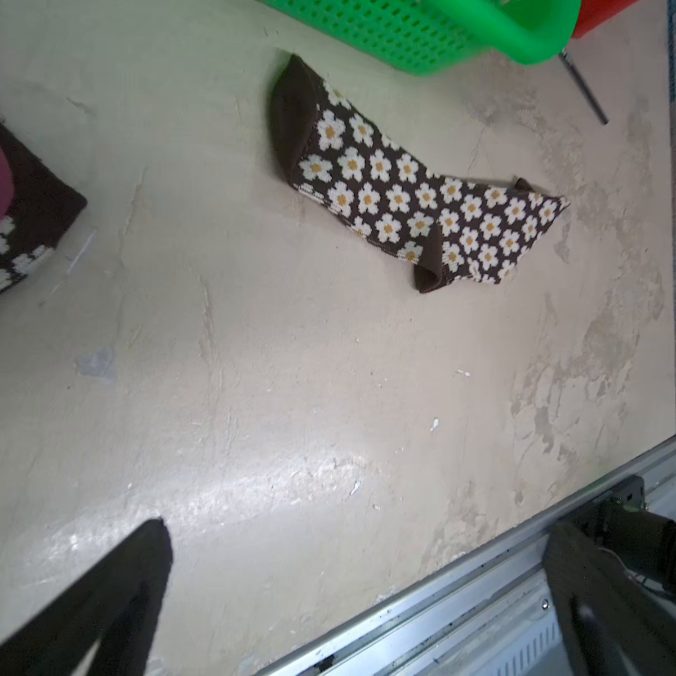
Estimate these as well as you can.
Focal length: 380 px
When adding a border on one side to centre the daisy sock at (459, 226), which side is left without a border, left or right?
Left.
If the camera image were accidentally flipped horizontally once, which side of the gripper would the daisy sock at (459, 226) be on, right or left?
Left.
